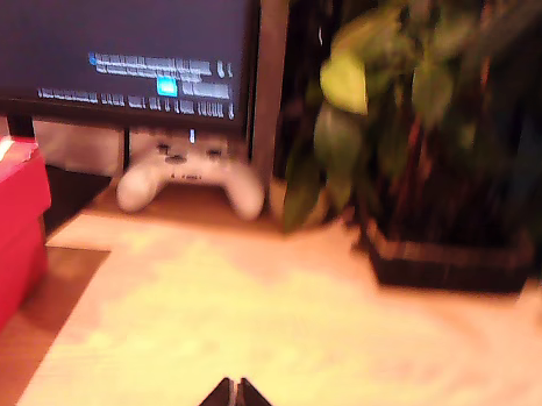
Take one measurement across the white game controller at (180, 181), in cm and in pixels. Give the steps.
True size ~ 15.2 cm
Edge pixels: (122, 178), (263, 187)
Size in pixels = sqrt((263 - 122)**2 + (187 - 178)**2) = 141 px
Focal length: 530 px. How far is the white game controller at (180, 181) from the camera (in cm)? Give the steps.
Depth = focal length * true size / size in pixels = 530 * 15.2 / 141 = 57.1 cm
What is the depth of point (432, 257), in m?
0.424
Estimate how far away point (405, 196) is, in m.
0.472
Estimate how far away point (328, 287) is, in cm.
45.2
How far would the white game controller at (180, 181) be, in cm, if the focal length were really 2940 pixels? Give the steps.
Depth = focal length * true size / size in pixels = 2940 * 15.2 / 141 = 316.9 cm
